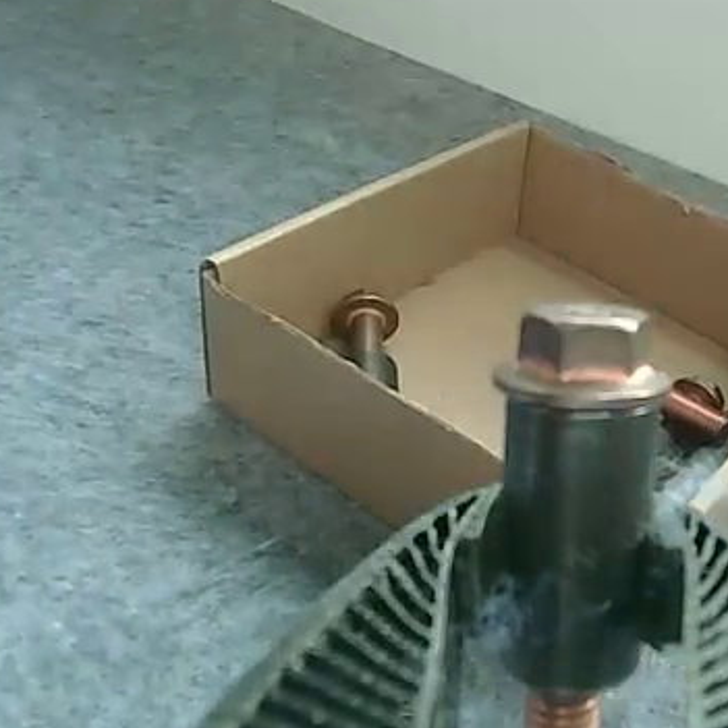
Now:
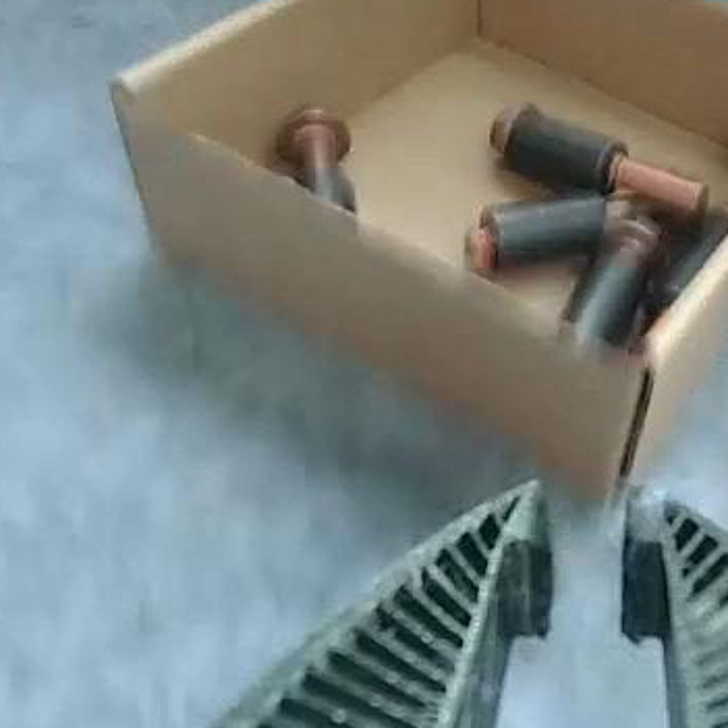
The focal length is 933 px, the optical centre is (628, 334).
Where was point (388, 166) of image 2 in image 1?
[429, 347]
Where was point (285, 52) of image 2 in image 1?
[353, 243]
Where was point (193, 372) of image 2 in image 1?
[234, 527]
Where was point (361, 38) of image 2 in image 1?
[419, 233]
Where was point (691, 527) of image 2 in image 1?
on the gripper
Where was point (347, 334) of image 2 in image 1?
[382, 502]
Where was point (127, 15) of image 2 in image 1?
[204, 194]
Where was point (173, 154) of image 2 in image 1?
[250, 327]
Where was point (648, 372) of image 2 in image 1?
hidden
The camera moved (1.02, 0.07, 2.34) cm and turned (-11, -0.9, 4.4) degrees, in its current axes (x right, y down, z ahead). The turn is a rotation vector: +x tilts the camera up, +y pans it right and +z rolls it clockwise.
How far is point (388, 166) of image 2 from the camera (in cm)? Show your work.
Same point in image 1: (429, 347)
Lens distortion: small
With the camera's turn undone = (429, 347) rotated by (11, 0.9, -4.4) degrees = (436, 182)
Disparity in x = 436 − 388 = 48 px
Pixels from centre = 436 − 628 = -192 px
Depth = (focal length × move right − pixels from centre × move ahead) / disparity = (933 × 1.02 − (-192) × 2.34) / 48 = (951.66 − (-449.28)) / 48 = 1400.94 / 48 = 29.2 cm
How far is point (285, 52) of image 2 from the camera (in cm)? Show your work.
Same point in image 1: (353, 243)
Lens distortion: small
With the camera's turn undone = (353, 243) rotated by (11, 0.9, -4.4) degrees = (346, 79)
Disparity in x = 346 − 285 = 61 px
Pixels from centre = 346 − 628 = -282 px
Depth = (focal length × move right − pixels from centre × move ahead) / disparity = (933 × 1.02 − (-282) × 2.34) / 61 = (951.66 − (-659.88)) / 61 = 1611.54 / 61 = 26.4 cm
